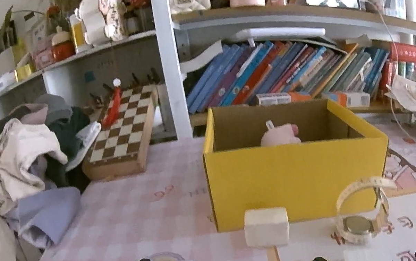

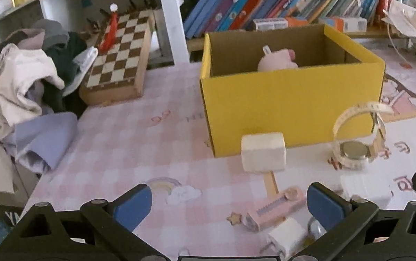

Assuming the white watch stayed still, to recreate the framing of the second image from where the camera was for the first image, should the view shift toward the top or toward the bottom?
toward the bottom
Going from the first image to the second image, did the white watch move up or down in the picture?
up
